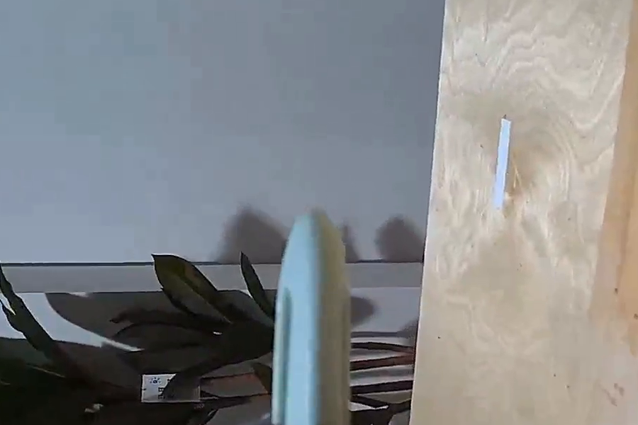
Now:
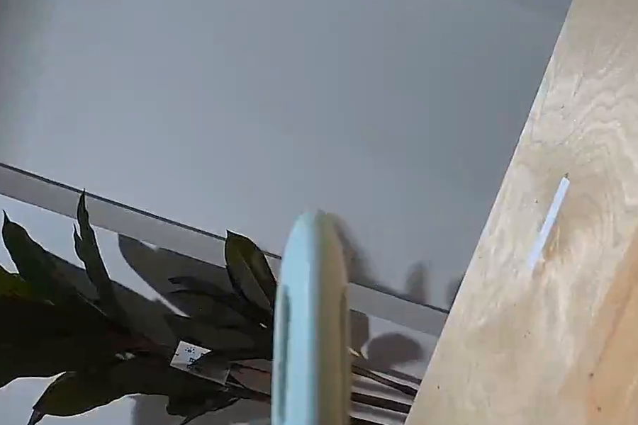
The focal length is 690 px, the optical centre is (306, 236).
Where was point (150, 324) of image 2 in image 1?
[108, 369]
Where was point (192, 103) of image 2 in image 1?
[75, 143]
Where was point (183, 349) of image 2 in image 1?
[149, 382]
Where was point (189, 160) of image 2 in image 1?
[91, 198]
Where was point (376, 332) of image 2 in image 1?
hidden
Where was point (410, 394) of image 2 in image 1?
[376, 348]
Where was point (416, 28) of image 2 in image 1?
[269, 4]
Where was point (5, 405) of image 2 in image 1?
out of view
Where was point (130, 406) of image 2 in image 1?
out of view
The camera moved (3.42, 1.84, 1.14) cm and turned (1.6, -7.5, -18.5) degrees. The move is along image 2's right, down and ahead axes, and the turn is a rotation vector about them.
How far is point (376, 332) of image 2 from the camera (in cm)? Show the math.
In image 1: hidden, so can't triangulate
Depth by eye ~ 165.1 cm
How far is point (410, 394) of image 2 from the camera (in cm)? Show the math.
In image 1: (376, 348)
Lens distortion: small
With the camera's turn undone = (376, 348) rotated by (-1.6, 7.5, 18.5) degrees = (424, 401)
Parallax in x = 424 - 410 = 14 px
Pixels from centre = 424 - 306 = 118 px
Depth = (focal length * move right - pixels from centre * move ahead) / parallax = (690 * 3.42 - 118 * 1.14) / 14 = (2359.8 - 134.52) / 14 = 2225.28 / 14 = 158.9 cm
